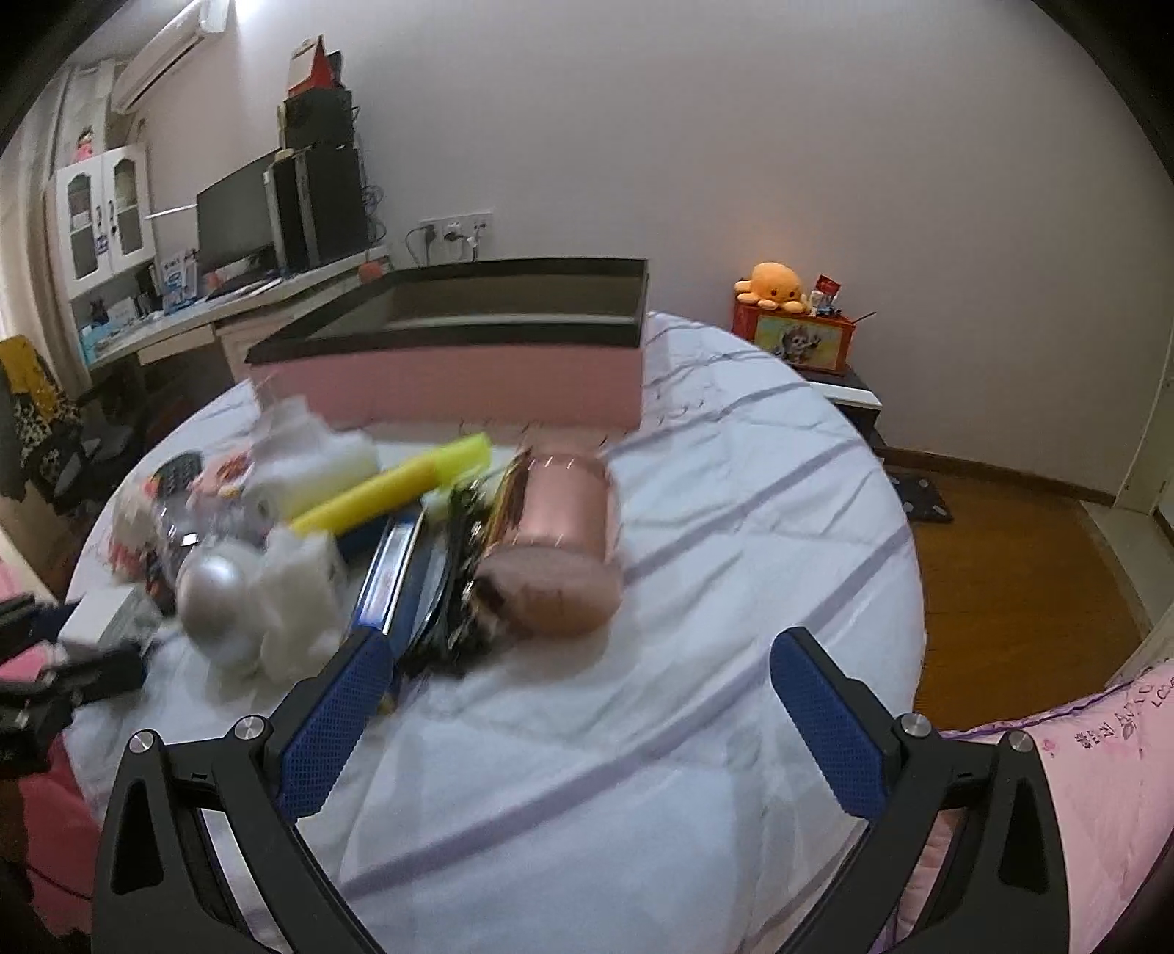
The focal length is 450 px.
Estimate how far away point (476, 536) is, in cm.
16.9
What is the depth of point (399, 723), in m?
0.116
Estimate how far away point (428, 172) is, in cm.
106.7
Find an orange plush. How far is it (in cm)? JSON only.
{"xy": [772, 286], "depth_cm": 99.9}
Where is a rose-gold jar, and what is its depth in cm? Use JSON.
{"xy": [548, 561], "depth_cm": 12.8}
